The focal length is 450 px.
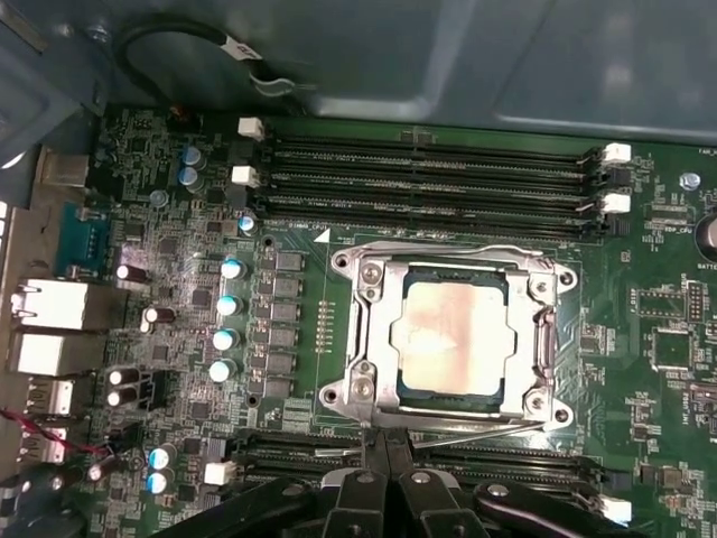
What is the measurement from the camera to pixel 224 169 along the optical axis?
19.3 cm

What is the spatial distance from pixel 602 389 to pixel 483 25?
14.5cm

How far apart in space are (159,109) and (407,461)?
17.7 cm

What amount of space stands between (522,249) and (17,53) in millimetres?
180

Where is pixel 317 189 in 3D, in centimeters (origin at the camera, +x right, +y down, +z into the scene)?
(-1.6, -3.5, 18.8)

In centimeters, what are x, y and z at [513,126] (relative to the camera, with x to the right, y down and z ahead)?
(6.7, -6.3, 19.0)

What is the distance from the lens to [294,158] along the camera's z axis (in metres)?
0.190

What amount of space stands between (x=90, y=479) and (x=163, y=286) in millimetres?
84

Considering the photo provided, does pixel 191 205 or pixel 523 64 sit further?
pixel 191 205

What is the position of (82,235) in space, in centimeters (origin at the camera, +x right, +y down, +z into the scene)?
(-11.3, -1.6, 18.2)

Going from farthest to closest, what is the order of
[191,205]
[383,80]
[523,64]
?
[191,205]
[383,80]
[523,64]

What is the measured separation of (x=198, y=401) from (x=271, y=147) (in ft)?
0.360

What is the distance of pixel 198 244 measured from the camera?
7.47 inches

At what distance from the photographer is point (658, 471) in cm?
17.7

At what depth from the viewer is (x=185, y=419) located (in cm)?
18.2

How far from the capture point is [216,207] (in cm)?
19.1

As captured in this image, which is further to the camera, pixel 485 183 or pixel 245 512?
pixel 485 183

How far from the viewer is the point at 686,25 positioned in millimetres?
125

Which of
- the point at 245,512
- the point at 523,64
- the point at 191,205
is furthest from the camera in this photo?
the point at 191,205

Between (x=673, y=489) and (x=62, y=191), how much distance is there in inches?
10.69

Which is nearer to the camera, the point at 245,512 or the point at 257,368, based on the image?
the point at 245,512

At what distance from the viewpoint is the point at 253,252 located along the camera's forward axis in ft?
0.619

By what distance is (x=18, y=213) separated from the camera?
0.514 ft
